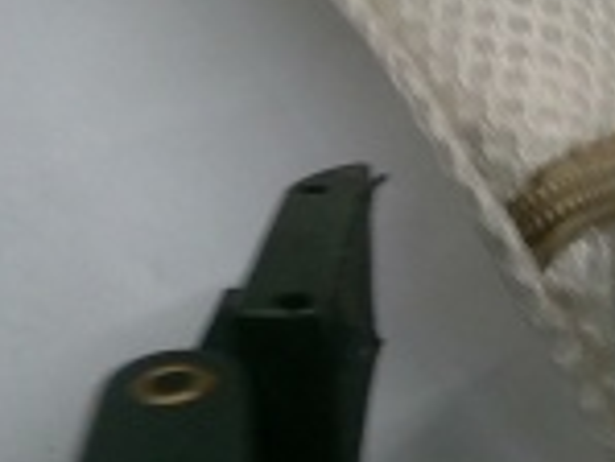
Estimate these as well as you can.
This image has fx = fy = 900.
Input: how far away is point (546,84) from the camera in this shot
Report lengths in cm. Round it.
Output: 12
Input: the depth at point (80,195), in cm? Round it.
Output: 14
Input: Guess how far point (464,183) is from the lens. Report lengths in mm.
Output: 116
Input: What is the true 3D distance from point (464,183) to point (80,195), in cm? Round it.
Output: 6
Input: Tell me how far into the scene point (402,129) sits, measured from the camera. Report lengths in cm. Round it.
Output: 16
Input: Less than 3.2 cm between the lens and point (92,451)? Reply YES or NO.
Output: NO.
